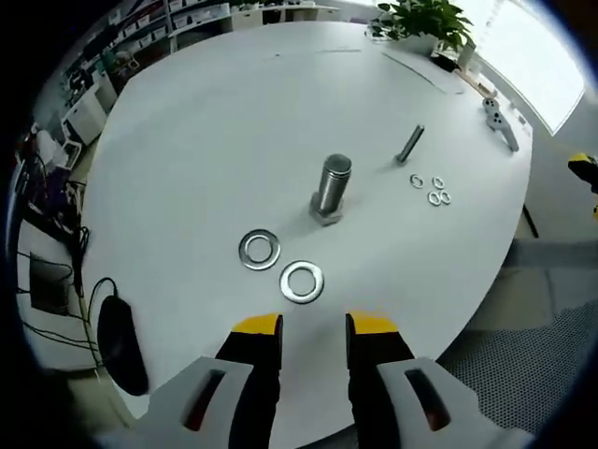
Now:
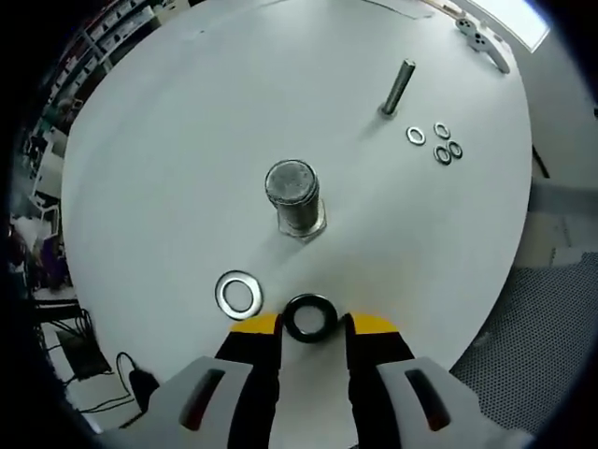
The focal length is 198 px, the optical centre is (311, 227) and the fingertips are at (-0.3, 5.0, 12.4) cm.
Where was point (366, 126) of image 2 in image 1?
[383, 165]
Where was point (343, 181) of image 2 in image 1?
[358, 197]
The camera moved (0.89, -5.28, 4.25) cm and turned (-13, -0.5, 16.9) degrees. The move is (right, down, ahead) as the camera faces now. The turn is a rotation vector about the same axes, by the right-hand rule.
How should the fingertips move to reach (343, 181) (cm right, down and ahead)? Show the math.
Same point in image 1: (358, 197)
Lens distortion: small
Corrected for the turn = (358, 197) rotated by (13, 0.5, -16.9) degrees = (345, 135)
Disparity in y = 135 - 181 = -46 px
Pixels from centre = 135 - 227 = -92 px
Depth = (focal length * move down - pixels from centre * move ahead) / disparity = (198 * (-5.28) - (-92) * 4.25) / (-46) = (-1045.44 - (-391)) / (-46) = -654.44 / (-46) = 14.2 cm
Right of the camera = (x - centre x) * depth / focal length = (343 - 311) * 14.2 / 198 = 2.3 cm
Down from the camera = (y - centre y) * depth / focal length = (181 - 227) * 14.2 / 198 = -3.3 cm
From the fingertips = (right, down, depth) - fingertips = (2.3, -3.3, 14.2) - (-0.3, 5.0, 12.4) = (2.6, -8.3, 1.8) cm
Between the fingers? no
